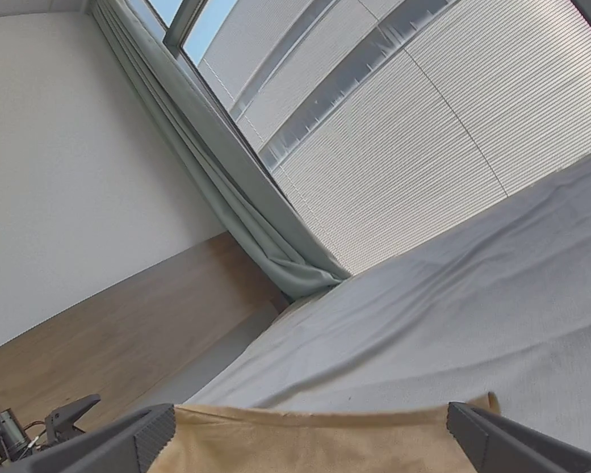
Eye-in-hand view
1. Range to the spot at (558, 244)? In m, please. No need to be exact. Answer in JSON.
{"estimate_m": 0.3}
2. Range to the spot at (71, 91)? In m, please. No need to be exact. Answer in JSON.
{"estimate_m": 1.3}
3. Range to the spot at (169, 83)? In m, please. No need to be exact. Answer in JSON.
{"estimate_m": 1.3}
